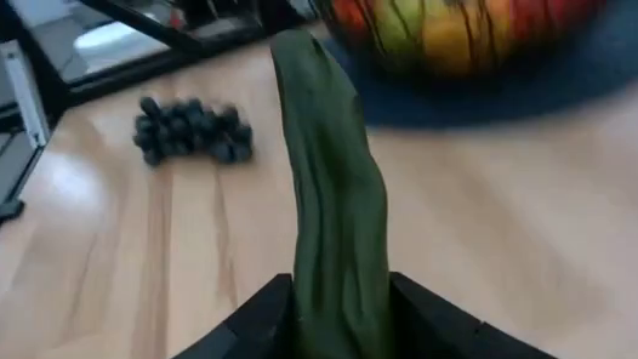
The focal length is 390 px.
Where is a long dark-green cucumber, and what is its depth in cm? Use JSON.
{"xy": [332, 218], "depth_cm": 9.4}
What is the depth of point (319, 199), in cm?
9.6
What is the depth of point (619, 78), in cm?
31.4
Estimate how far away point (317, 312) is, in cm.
8.8
